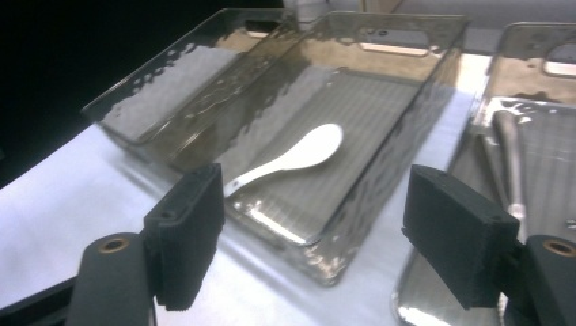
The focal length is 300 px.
| nearest pick (the point at <309, 268>, the point at <334, 178>) | The point at <309, 268> |
| real distance the point at <466, 261> to the point at <334, 178> | 21 cm |
| the point at <477, 226> range from camera | 7 cm |
| lens-to-point at <496, 219> distance | 7 cm |
| farther from camera (the point at <466, 261> vs the point at <295, 72>) | The point at <295, 72> |
| the point at <529, 222> depth value | 21 cm |
| 3D dist the point at <477, 226> to the point at <529, 222> | 20 cm |
